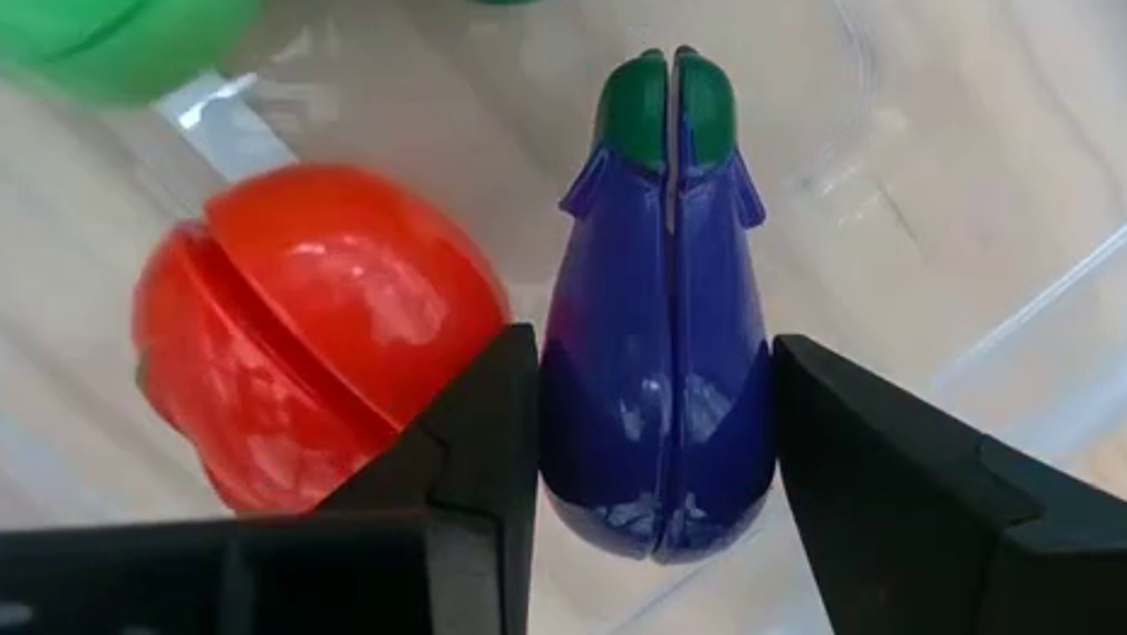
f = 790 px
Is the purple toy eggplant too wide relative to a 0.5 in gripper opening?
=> Yes
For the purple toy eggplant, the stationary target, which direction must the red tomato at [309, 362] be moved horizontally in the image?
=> Right
